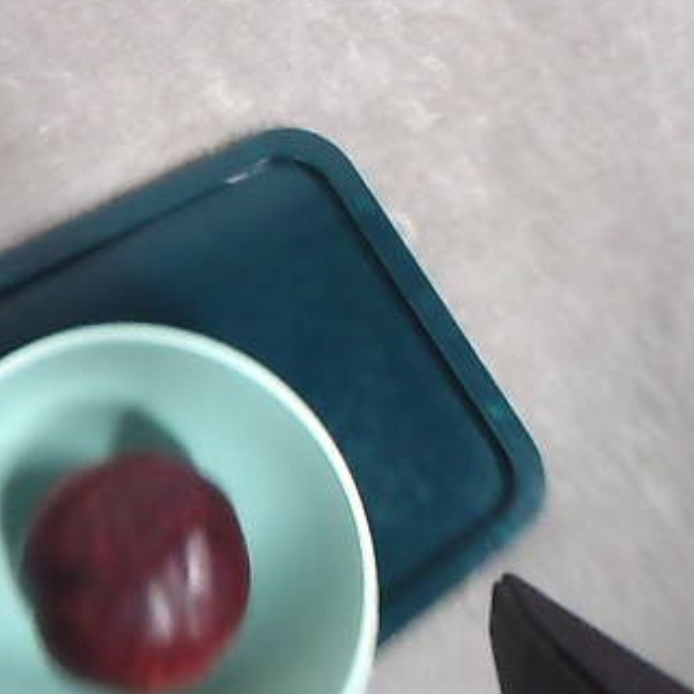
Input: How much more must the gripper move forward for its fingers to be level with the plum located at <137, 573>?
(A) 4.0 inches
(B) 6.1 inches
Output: A
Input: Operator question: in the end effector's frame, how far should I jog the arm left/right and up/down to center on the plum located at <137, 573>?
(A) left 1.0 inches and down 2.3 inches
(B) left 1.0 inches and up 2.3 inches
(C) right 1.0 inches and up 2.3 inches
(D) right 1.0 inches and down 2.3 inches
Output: A
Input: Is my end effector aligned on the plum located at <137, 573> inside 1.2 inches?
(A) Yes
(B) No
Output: B
